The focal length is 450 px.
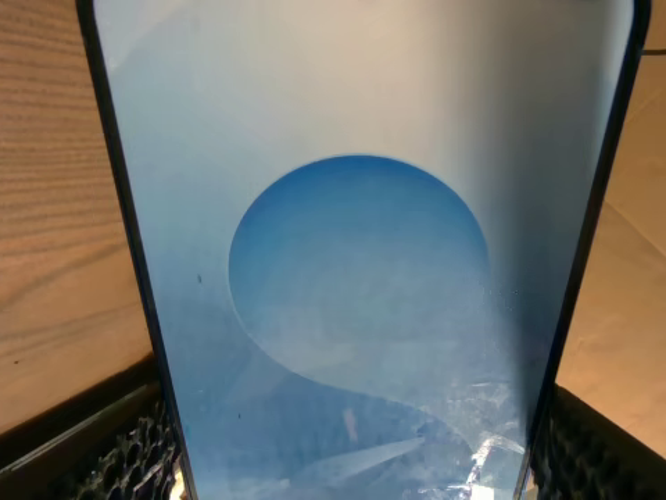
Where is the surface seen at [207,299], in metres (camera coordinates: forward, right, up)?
(0.077, -0.021, -0.008)

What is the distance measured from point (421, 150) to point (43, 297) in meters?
0.23

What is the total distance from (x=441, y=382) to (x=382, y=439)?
0.057 ft

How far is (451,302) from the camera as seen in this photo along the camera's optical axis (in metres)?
0.08

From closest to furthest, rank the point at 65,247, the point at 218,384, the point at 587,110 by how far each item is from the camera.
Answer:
the point at 587,110
the point at 218,384
the point at 65,247

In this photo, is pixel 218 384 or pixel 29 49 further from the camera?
pixel 29 49

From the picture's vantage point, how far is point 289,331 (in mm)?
79

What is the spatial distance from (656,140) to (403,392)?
2.736 ft

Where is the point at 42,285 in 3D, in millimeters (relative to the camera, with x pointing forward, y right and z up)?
(218, -136, -17)

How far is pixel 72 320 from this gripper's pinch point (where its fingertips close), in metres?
0.23

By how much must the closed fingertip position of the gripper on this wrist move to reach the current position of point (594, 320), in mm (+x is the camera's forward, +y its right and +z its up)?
(707, 480, -96)

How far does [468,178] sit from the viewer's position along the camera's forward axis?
0.07m

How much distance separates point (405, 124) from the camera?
65 mm

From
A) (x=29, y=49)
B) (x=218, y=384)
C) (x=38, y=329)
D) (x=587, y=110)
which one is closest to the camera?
(x=587, y=110)

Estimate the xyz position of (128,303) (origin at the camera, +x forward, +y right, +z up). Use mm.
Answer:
(304, -134, -35)

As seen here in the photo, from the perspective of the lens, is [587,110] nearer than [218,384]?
Yes

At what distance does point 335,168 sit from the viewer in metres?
0.07

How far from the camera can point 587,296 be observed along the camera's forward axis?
0.80 meters

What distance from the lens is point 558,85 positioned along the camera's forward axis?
0.202 ft

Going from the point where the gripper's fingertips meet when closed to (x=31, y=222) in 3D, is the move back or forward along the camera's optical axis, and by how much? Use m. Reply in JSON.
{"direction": "forward", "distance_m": 0.086}

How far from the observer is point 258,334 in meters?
0.08

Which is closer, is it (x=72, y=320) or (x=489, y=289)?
(x=489, y=289)

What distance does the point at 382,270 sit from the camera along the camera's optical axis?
7.5cm

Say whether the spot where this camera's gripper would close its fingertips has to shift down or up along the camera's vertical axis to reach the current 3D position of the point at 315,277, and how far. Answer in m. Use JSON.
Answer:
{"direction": "up", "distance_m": 0.029}

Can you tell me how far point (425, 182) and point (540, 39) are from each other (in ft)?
0.08

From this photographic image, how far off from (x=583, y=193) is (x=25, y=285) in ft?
0.75

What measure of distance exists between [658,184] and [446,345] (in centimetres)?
83.0
